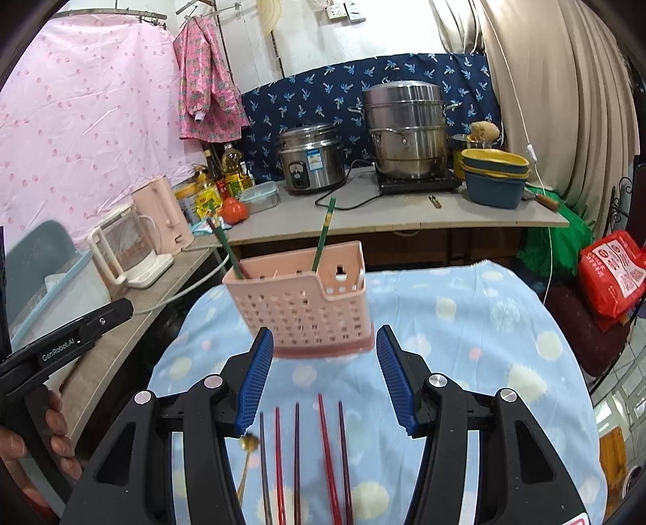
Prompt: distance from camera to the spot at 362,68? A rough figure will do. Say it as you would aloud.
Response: eight hundred seven millimetres

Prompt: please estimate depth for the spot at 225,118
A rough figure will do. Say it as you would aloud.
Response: nine hundred sixty-four millimetres

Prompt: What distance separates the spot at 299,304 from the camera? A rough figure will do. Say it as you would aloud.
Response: three hundred thirteen millimetres

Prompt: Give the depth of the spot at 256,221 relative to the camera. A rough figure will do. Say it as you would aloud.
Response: eight hundred twenty-eight millimetres

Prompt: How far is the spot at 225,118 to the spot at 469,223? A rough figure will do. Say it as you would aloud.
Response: one thousand one hundred thirteen millimetres

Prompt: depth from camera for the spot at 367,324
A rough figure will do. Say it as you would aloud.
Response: three hundred thirty-eight millimetres

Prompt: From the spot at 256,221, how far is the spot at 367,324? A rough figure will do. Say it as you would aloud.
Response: six hundred twenty-two millimetres

